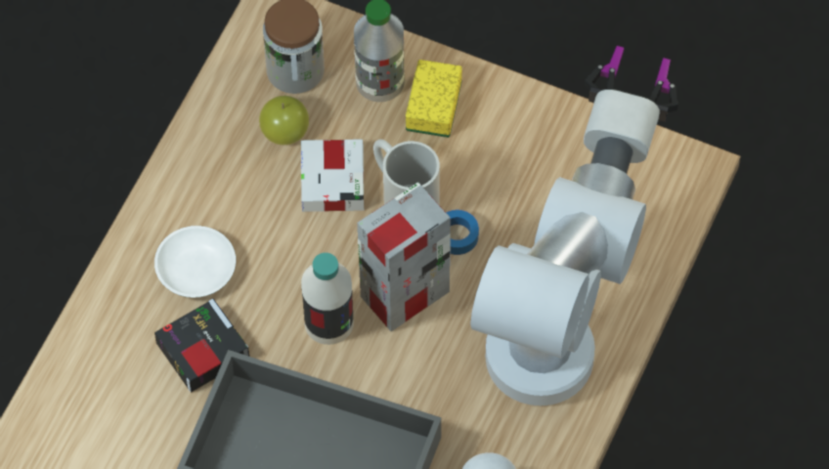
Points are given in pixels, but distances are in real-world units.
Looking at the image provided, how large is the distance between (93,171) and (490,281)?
4.911 feet

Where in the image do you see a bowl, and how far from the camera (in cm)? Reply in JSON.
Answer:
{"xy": [195, 262], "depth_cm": 368.6}

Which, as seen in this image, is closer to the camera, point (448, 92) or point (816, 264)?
point (448, 92)

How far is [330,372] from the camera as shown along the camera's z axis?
11.865 ft

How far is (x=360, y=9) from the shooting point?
4.868 metres

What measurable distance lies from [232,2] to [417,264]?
1.420 m

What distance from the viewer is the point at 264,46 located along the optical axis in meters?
3.758

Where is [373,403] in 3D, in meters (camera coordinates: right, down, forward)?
(-0.047, 0.196, 3.542)

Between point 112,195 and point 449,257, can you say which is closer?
point 449,257

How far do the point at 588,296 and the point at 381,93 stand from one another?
0.482m

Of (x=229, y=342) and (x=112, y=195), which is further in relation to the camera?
(x=112, y=195)

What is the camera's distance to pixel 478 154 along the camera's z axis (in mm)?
3763

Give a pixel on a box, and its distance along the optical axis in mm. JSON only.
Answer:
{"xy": [404, 256], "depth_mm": 3507}

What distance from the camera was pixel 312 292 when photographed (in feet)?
11.626

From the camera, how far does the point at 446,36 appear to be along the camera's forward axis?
484.2cm

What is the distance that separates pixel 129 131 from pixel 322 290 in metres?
1.288

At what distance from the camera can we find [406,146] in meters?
3.657

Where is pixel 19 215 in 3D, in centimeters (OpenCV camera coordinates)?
(-60.7, -2.9, 468.6)

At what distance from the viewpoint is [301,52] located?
3.722 metres
